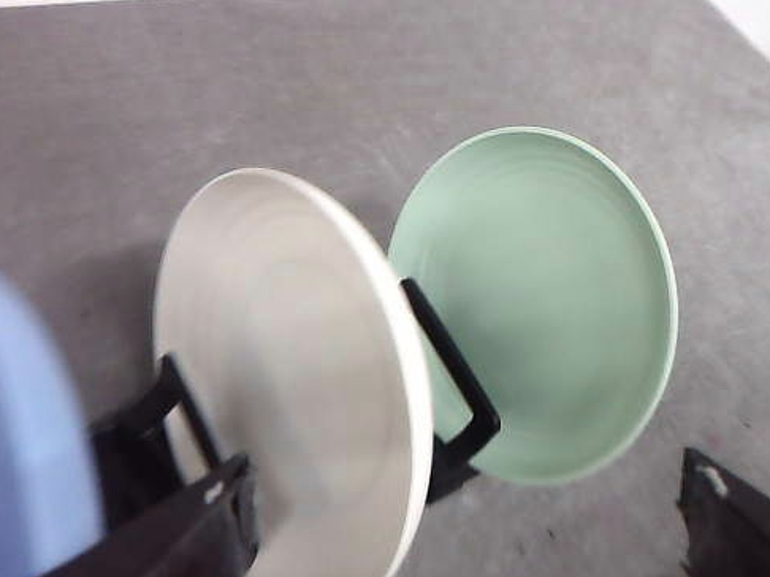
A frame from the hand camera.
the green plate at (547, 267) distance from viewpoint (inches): 16.7
